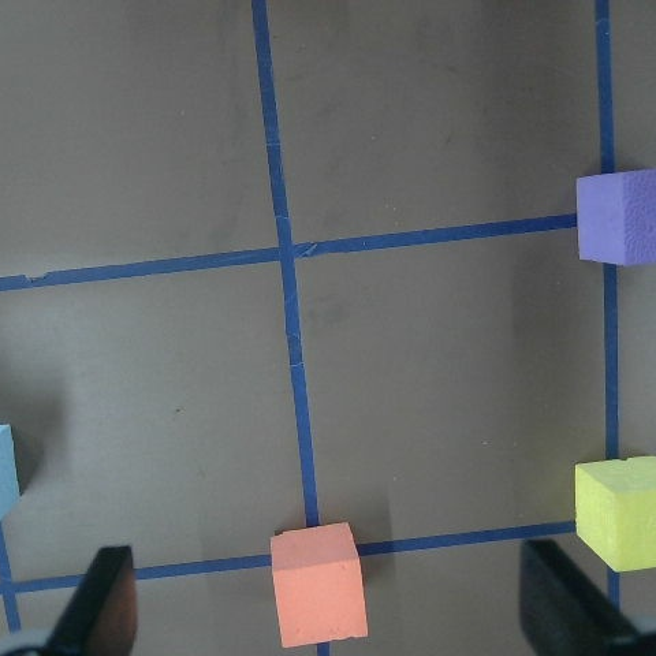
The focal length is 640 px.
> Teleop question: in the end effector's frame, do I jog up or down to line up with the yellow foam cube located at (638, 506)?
down
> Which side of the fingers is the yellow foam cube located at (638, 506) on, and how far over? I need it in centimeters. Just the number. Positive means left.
-23.6
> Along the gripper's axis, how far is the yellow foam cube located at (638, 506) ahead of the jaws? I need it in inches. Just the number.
10.5
